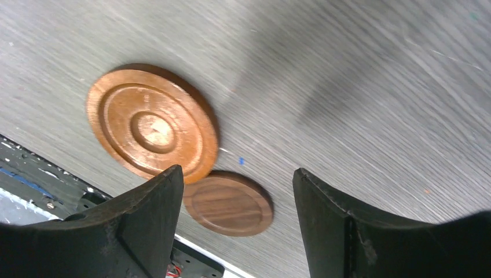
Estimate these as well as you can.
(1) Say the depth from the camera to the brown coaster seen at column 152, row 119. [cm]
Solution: 19.3 cm
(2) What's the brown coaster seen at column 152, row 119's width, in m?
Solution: 0.105 m
